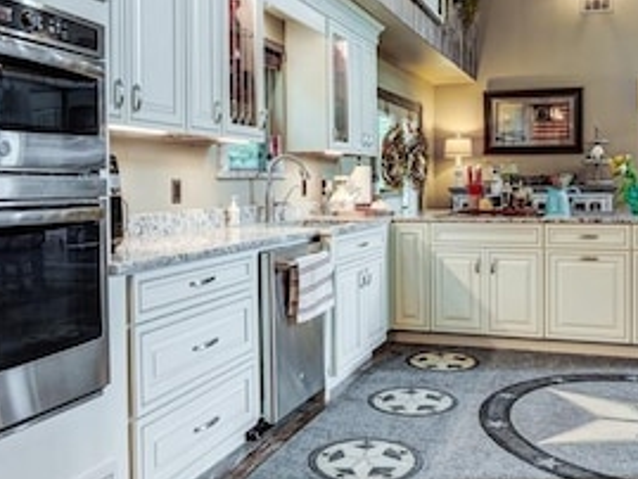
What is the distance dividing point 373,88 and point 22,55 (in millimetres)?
3180

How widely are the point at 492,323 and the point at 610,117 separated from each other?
3.05 meters

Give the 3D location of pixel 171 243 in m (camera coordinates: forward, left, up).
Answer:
(2.62, 0.56, 0.00)

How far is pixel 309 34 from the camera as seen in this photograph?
3.79 meters

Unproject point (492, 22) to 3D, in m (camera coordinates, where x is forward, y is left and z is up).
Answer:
(6.31, -1.88, 2.34)

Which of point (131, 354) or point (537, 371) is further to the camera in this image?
point (537, 371)

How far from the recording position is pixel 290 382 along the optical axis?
2.97 metres

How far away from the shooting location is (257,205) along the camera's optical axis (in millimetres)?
3735

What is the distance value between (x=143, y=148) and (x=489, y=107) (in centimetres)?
446

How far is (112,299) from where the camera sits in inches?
78.8

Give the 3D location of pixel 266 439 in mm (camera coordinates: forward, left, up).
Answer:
(2871, 196, -866)

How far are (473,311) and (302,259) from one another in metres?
1.79

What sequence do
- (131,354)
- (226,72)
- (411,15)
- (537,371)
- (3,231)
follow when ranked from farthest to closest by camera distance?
(411,15)
(537,371)
(226,72)
(131,354)
(3,231)

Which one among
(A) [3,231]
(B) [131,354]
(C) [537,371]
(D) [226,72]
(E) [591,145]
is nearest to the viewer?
(A) [3,231]

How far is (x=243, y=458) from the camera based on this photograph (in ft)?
8.86

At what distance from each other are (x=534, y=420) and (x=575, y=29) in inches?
181

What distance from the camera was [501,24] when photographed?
6.27 meters

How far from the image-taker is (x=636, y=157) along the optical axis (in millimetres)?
5812

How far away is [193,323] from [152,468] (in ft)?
1.57

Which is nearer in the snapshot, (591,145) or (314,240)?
(314,240)

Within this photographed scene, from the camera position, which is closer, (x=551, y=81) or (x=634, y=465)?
(x=634, y=465)

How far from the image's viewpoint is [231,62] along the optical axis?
2973mm

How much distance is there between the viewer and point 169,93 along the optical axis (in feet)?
8.40
